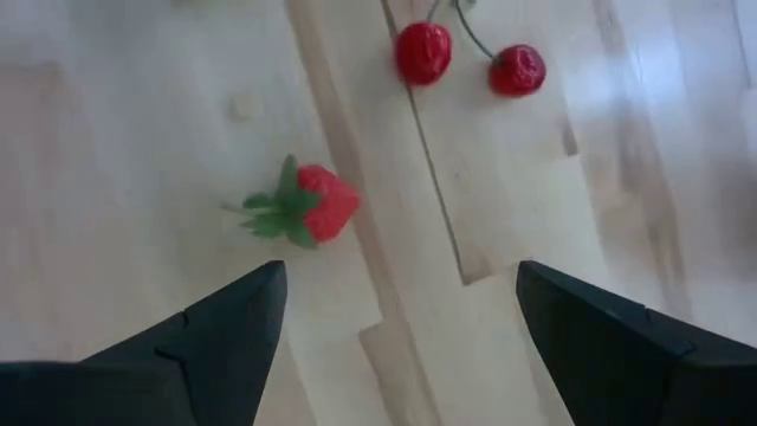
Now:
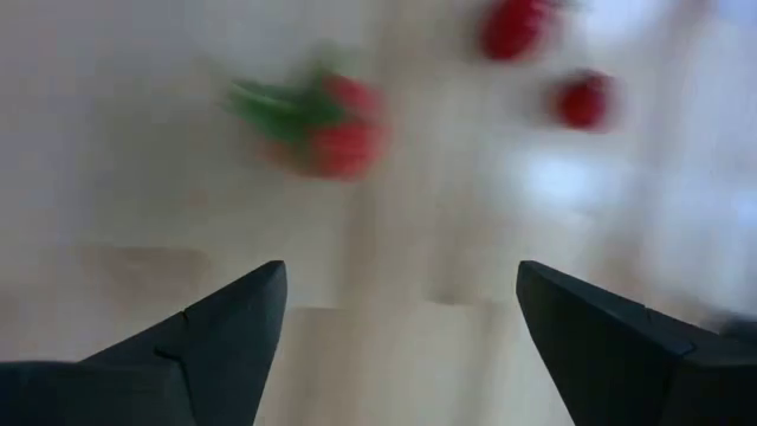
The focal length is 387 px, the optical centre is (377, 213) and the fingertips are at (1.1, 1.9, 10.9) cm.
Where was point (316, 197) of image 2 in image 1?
[331, 253]
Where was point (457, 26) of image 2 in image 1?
[380, 65]
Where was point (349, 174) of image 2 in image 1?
[337, 232]
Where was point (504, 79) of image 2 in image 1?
[440, 93]
